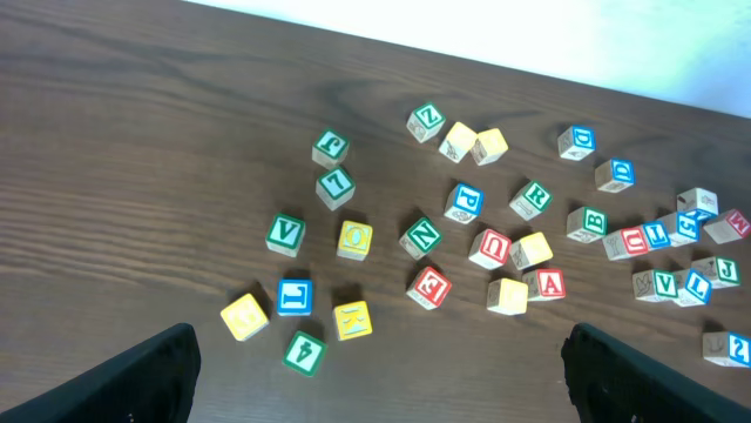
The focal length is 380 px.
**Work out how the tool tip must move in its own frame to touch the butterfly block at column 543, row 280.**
17.4 cm right, 16.8 cm down, 25.6 cm forward

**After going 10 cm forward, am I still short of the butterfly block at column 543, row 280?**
yes

